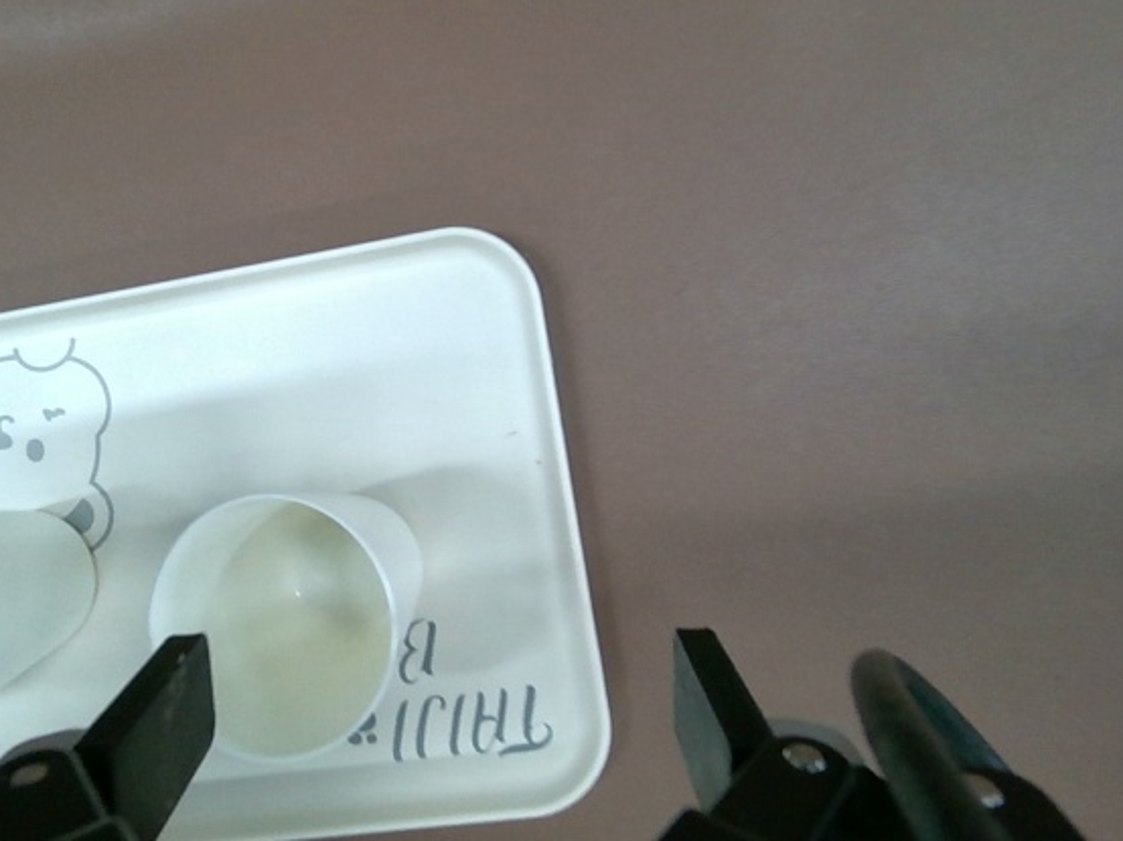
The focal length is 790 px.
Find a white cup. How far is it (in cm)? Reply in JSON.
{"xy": [301, 582], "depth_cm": 30.4}
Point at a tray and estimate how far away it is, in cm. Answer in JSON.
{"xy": [378, 369], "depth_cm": 31.0}
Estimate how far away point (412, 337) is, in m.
0.309
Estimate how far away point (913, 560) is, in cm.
28.5
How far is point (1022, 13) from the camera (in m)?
0.291
